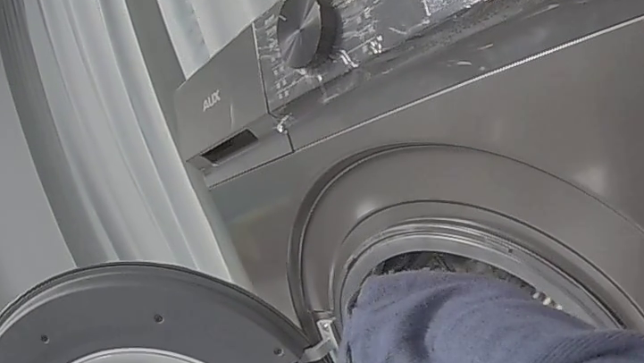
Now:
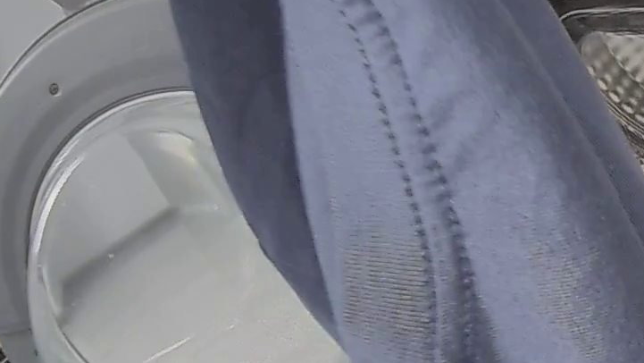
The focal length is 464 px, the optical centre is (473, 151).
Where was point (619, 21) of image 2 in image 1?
hidden
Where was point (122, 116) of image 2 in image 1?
out of view
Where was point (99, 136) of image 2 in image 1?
out of view
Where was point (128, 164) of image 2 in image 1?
out of view
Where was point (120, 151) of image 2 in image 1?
out of view
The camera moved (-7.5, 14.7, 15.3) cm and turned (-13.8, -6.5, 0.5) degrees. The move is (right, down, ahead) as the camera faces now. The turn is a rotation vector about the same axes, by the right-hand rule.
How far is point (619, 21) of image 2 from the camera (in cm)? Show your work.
Same point in image 1: hidden, so can't triangulate
Depth by eye ≈ 56.9 cm
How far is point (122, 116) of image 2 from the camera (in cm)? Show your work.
Same point in image 1: out of view, so can't triangulate
Depth by eye ≈ 29.3 cm
